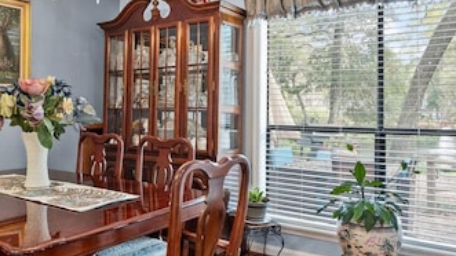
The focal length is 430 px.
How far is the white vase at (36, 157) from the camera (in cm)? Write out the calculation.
Opposite edges: (34, 132), (38, 189)
Actual size ≈ 28.1 cm
Size in the image = √((38 - 34)² + (189 - 132)²) = 57 px
Depth = focal length × actual size / size in the image = 430 × 28.1 / 57 = 212.0 cm
